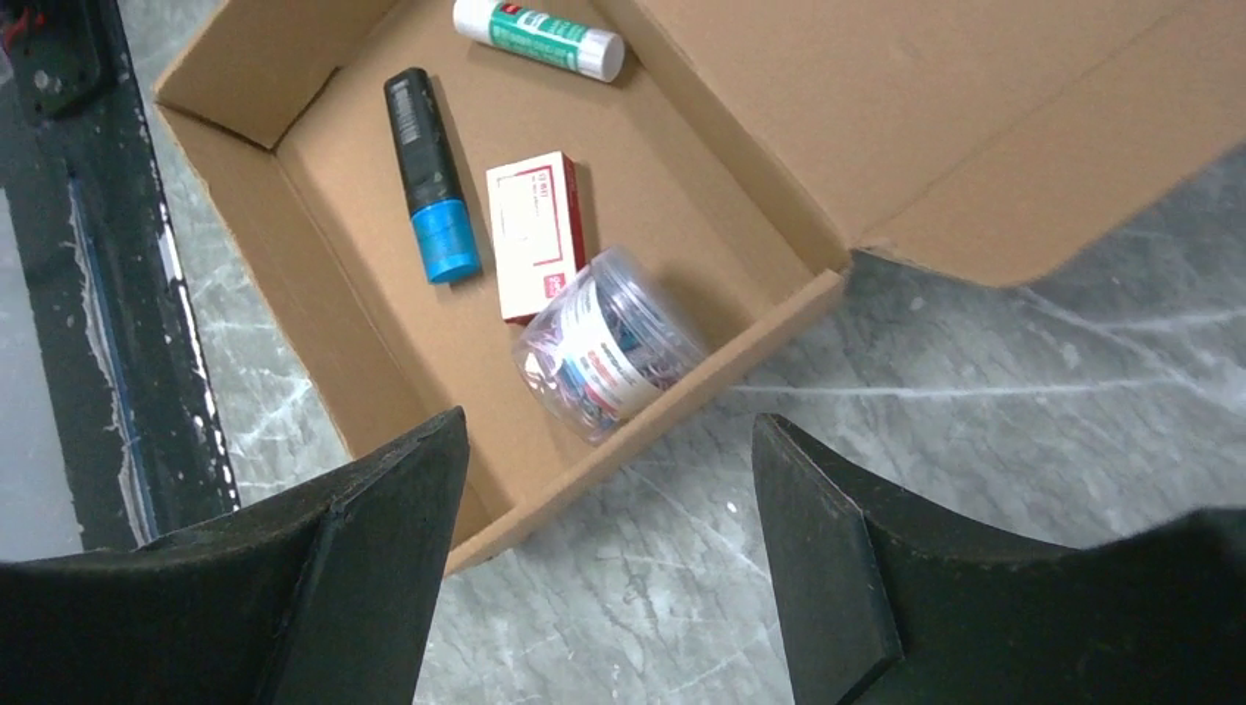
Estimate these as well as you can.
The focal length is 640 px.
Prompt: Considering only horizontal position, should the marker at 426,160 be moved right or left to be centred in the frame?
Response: right

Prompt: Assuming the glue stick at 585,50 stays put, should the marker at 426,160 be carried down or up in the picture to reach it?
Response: up

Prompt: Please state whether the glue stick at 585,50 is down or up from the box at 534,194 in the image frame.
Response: up

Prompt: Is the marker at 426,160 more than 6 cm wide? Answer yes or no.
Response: no

